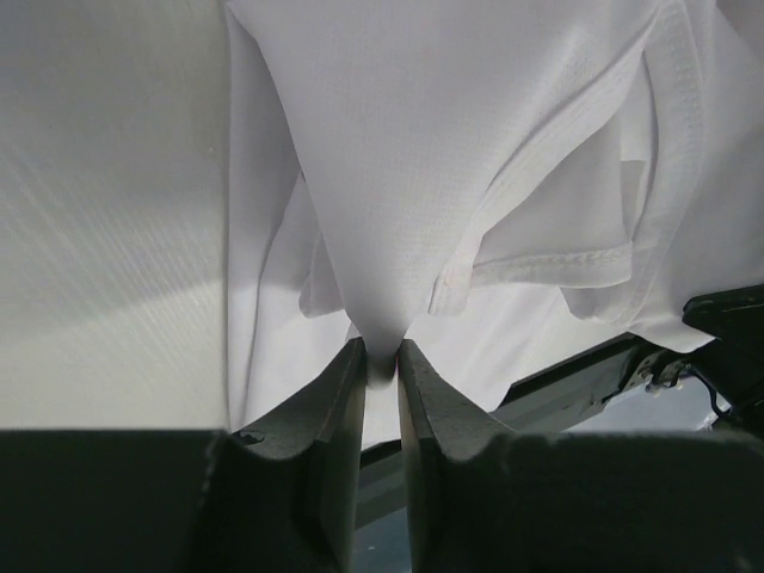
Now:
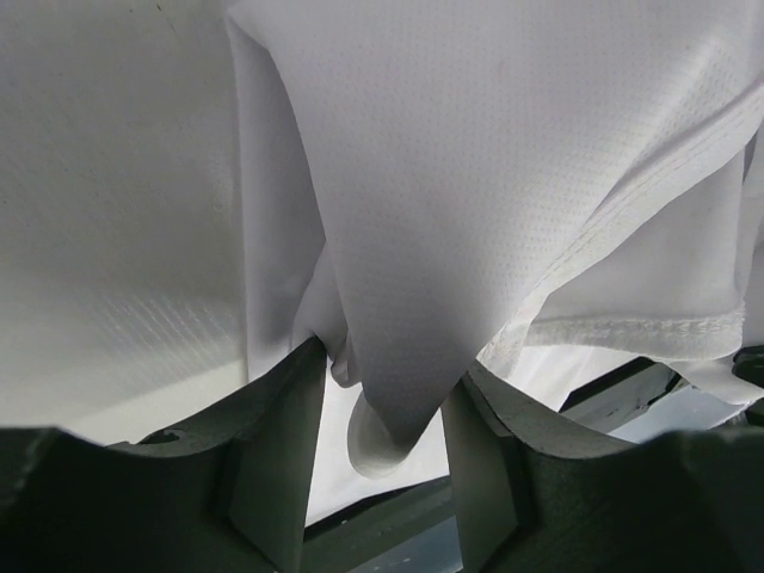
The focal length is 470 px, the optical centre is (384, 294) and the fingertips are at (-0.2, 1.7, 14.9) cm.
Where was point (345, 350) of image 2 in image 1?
[303, 284]
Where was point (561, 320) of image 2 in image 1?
[495, 262]
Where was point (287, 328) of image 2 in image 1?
[260, 268]
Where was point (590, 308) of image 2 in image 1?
[514, 250]
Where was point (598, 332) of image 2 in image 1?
[522, 270]
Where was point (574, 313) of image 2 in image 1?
[503, 255]
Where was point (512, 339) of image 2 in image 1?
[459, 276]
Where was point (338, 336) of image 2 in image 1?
[302, 275]
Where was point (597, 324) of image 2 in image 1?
[521, 262]
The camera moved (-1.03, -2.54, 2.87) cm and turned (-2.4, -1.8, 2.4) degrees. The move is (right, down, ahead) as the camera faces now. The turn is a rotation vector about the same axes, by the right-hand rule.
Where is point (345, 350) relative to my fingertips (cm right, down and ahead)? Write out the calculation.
Match in image 1: (303, 284)
Lens distortion: small
With the camera's turn undone = (303, 284) rotated by (2.4, 1.8, -2.4) degrees = (317, 267)
Disparity in y = 267 - 350 = -83 px
Pixels from centre = 267 - 294 = -27 px
Depth = (focal length * move down - pixels from centre * move ahead) / disparity = (470 * (-2.54) - (-27) * 2.87) / (-83) = (-1193.8 - (-77.49)) / (-83) = -1116.31 / (-83) = 13.4 cm
Right of the camera = (x - centre x) * depth / focal length = (345 - 384) * 13.4 / 470 = -1.1 cm
Down from the camera = (y - centre y) * depth / focal length = (350 - 294) * 13.4 / 470 = 1.6 cm
Offset = (right, down, depth) - fingertips = (-1.1, 1.6, 13.4) - (-0.2, 1.7, 14.9) = (-0.9, -0.1, -1.5) cm
Between the fingers? maybe
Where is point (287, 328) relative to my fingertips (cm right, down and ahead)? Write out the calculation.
Match in image 1: (260, 268)
Lens distortion: small
With the camera's turn undone = (260, 268) rotated by (2.4, 1.8, -2.4) degrees = (274, 253)
Disparity in y = 253 - 328 = -75 px
Pixels from centre = 253 - 294 = -41 px
Depth = (focal length * move down - pixels from centre * move ahead) / disparity = (470 * (-2.54) - (-41) * 2.87) / (-75) = (-1193.8 - (-117.67)) / (-75) = -1076.13 / (-75) = 14.3 cm
Right of the camera = (x - centre x) * depth / focal length = (287 - 384) * 14.3 / 470 = -3.0 cm
Down from the camera = (y - centre y) * depth / focal length = (328 - 294) * 14.3 / 470 = 1.0 cm
Offset = (right, down, depth) - fingertips = (-3.0, 1.0, 14.3) - (-0.2, 1.7, 14.9) = (-2.8, -0.7, -0.6) cm
Between the fingers? maybe
